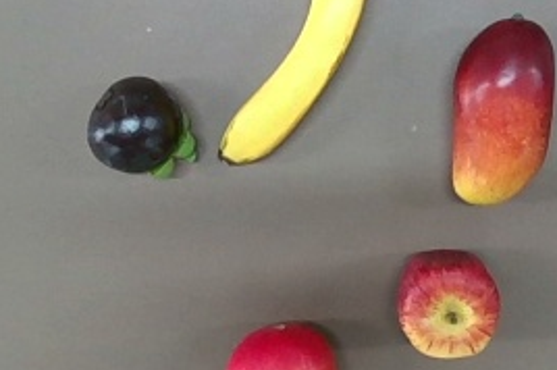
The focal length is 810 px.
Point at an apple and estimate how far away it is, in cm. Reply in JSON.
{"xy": [449, 304], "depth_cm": 51.1}
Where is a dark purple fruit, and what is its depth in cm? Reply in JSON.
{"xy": [134, 127], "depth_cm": 50.3}
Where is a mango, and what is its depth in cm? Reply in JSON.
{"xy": [506, 111], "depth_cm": 49.4}
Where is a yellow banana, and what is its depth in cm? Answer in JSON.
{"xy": [308, 23], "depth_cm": 51.4}
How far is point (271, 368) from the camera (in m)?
0.517
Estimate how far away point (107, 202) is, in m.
0.567
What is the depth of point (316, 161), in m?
0.559
